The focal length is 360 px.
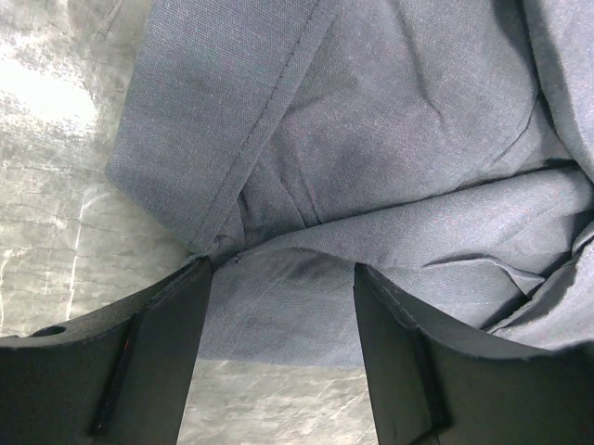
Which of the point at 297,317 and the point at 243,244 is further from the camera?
the point at 297,317

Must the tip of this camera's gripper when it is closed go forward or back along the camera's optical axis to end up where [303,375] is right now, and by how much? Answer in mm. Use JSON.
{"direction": "forward", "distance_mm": 65}

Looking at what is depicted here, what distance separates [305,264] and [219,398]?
0.105m

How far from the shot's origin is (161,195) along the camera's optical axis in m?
0.127

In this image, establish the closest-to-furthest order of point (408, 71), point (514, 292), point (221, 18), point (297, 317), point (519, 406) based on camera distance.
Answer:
point (519, 406) → point (221, 18) → point (408, 71) → point (297, 317) → point (514, 292)

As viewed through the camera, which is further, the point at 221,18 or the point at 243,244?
the point at 243,244

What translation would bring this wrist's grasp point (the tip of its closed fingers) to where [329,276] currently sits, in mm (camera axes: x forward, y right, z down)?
(17, 22, 6)

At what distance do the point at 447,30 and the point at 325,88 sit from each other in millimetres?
42

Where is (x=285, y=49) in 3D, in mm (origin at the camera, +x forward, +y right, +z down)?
(107, -3, -52)

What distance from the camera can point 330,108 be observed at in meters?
0.127

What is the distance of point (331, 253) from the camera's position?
0.493 feet

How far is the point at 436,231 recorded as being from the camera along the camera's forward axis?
0.496ft

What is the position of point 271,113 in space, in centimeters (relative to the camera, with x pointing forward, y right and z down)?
(11.8, -0.8, -3.6)

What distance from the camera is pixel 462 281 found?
19.0 centimetres

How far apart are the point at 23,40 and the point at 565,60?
0.162 metres

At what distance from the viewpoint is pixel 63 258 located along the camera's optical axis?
0.136 m

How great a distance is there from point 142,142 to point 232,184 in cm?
3.2

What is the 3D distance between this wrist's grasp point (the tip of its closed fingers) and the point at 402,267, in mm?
55

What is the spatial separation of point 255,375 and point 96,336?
0.149 m

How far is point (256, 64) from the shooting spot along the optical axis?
0.108 m

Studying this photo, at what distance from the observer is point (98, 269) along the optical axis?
14.2 cm

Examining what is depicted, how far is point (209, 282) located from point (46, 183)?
67 millimetres

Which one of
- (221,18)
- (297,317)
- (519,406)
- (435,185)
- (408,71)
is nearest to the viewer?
(519,406)

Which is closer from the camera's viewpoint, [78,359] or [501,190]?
[78,359]

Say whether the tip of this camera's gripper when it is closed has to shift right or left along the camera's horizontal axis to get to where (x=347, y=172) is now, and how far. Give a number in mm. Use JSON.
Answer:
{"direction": "right", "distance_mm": 26}

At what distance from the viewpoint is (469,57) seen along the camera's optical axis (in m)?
0.119

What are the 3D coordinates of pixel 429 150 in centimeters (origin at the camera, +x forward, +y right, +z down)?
(13.5, 5.0, -2.8)
